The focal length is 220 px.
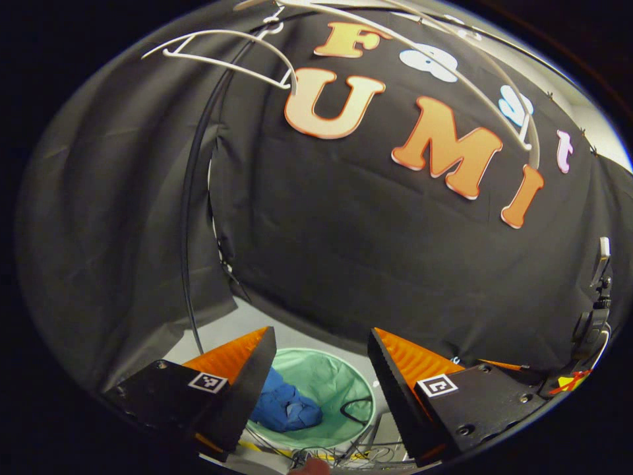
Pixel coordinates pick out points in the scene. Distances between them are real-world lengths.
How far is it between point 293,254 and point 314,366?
51.1cm

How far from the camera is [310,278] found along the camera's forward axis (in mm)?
900

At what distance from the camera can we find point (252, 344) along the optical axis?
0.118 metres

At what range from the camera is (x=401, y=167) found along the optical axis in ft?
2.071

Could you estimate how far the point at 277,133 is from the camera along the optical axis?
717 millimetres

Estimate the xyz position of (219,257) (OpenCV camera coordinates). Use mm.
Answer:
(-465, 107, 928)

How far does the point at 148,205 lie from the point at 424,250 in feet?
3.310

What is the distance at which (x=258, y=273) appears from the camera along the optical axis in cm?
99.1

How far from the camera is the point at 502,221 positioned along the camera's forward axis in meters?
0.571

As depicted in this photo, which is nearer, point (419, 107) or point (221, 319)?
point (419, 107)

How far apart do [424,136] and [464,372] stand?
734 millimetres

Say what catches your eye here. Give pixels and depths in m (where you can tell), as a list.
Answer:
- blue clothes (285, 409)
- green laundry hamper (335, 379): 0.553 m

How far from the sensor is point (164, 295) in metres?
0.712

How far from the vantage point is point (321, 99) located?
1.984ft

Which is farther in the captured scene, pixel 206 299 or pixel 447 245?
pixel 206 299

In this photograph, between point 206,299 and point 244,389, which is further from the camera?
point 206,299

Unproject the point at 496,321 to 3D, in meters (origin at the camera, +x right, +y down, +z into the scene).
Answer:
(0.868, 0.463, 0.659)

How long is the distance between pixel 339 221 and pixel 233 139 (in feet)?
1.942
